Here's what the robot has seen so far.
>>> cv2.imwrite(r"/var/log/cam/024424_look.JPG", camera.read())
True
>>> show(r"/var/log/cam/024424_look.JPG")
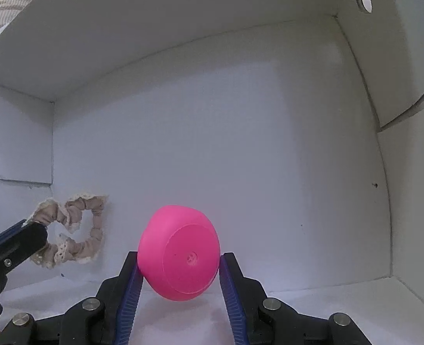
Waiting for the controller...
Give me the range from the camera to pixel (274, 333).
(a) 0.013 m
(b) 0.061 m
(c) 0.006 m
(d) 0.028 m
(b) 0.061 m
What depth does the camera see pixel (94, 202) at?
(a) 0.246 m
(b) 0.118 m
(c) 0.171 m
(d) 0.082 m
(c) 0.171 m
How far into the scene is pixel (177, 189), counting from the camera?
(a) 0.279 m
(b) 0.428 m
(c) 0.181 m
(c) 0.181 m
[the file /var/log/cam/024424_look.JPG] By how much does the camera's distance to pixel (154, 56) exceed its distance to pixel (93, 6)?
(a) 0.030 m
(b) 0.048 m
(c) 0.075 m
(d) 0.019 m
(c) 0.075 m
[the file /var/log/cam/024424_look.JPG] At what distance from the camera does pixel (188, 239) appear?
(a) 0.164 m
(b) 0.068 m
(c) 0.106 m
(c) 0.106 m
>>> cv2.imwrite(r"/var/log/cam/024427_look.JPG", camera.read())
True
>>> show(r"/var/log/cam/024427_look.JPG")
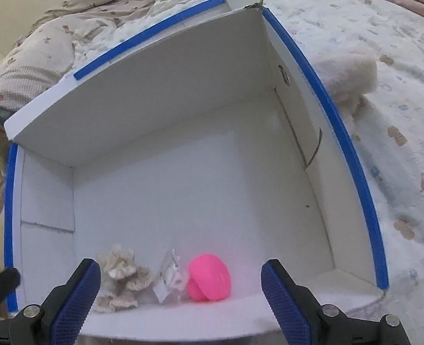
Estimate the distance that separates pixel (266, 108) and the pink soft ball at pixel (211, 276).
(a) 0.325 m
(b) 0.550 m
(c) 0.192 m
(c) 0.192 m
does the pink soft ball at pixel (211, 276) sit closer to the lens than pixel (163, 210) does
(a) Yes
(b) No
(a) Yes
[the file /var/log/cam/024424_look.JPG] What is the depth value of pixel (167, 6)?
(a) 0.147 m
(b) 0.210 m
(a) 0.147 m
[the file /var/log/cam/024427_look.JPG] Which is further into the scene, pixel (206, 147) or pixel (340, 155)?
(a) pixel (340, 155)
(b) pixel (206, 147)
(b) pixel (206, 147)
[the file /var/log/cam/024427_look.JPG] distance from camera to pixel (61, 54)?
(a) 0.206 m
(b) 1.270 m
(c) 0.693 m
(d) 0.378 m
(c) 0.693 m
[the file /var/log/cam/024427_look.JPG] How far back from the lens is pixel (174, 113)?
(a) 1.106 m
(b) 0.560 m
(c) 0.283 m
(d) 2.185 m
(c) 0.283 m
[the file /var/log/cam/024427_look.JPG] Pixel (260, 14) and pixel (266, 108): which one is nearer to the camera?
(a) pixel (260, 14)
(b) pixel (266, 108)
(a) pixel (260, 14)
